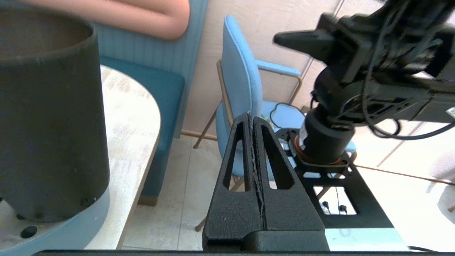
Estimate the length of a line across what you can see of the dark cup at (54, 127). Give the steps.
Real span ≈ 13.3 cm
Edge pixels: (54, 14), (54, 222)
Span in pixels = 222 − 14 = 208 px
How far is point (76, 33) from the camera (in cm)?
14.0
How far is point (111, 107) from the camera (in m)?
0.329
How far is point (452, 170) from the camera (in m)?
1.827
